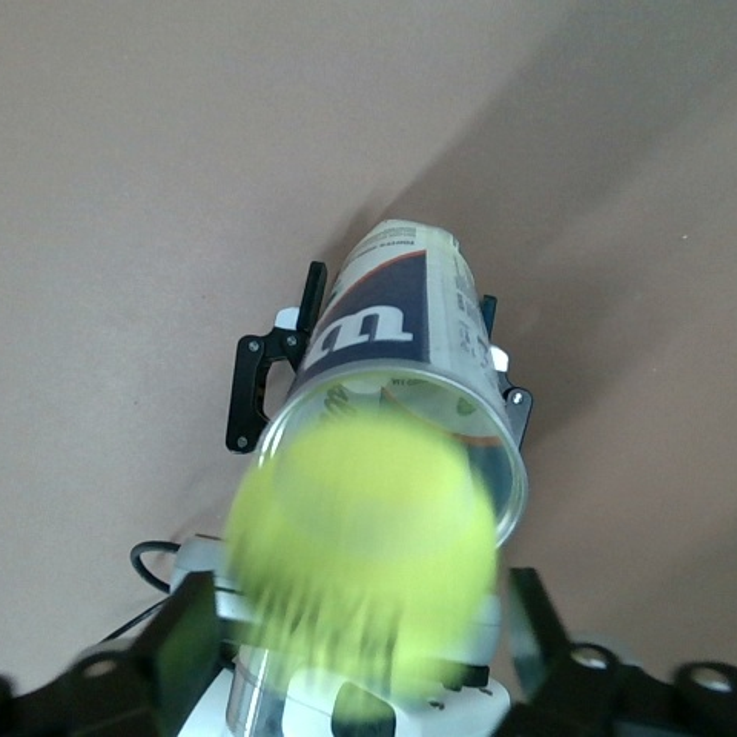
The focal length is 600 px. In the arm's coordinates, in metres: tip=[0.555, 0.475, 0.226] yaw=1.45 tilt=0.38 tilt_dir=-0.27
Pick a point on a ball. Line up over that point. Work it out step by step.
Ball: pixel (369, 538)
Where the gripper would land: (362, 587)
Gap right in the image ≈ 0.005 m
Gap up in the image ≈ 0.029 m
Image right, in the arm's axes = (cos(yaw), sin(yaw)) = (cos(1.45), sin(1.45)) = (0.121, 0.993)
Image up, in the arm's axes = (-sin(yaw), cos(yaw)) = (-0.993, 0.121)
Move = gap right × image right + gap up × image up = 0.005 × (0.121, 0.993) + 0.029 × (-0.993, 0.121) = (-0.028, 0.008) m
New position = tip + move = (0.555, 0.475) + (-0.028, 0.008) = (0.527, 0.483) m
Length of the move = √((-0.028)² + 0.008²) = 0.029 m
Lined up to begin with (within 0.02 m)? 0.029 ≥ 0.02, so no
